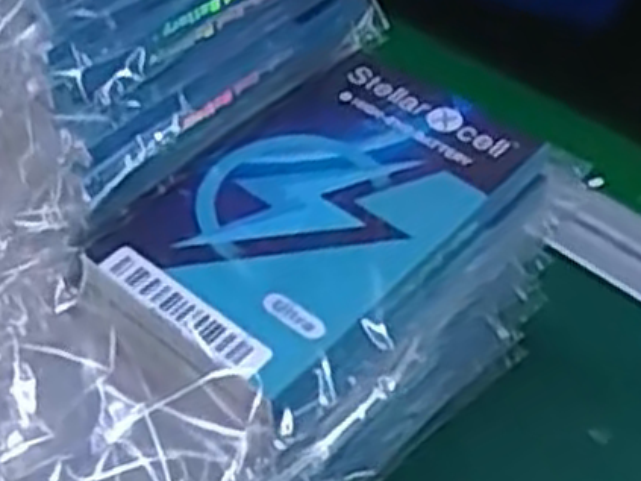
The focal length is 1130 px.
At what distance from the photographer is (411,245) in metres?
0.336

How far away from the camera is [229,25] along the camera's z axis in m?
0.347

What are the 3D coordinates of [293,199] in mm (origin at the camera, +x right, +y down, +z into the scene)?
(-8, -13, 346)

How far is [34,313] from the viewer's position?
331 mm

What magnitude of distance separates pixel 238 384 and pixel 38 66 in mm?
98

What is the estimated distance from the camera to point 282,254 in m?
0.334

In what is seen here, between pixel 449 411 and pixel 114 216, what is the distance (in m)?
0.149

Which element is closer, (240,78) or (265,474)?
(265,474)

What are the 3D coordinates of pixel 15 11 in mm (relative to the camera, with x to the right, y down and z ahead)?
(-74, -56, 267)

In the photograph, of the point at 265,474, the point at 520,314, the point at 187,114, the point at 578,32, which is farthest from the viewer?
the point at 578,32

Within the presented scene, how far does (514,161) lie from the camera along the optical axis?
0.363 meters

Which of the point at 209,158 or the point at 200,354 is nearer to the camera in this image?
the point at 200,354

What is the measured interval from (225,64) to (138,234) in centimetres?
6.2

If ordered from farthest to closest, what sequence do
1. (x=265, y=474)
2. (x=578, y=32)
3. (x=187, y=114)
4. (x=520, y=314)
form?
(x=578, y=32) > (x=520, y=314) > (x=187, y=114) > (x=265, y=474)

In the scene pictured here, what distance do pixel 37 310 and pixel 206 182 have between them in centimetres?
6.5

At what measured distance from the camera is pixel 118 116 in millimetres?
315

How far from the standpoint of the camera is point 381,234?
1.110ft

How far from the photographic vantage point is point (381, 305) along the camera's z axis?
324 millimetres

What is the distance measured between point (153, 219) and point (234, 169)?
3.3 centimetres

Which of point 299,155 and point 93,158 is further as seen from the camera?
point 299,155

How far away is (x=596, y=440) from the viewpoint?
41.4 cm

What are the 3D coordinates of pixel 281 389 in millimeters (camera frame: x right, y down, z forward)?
(-11, 39, 303)

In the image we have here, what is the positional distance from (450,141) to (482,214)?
3.0 centimetres
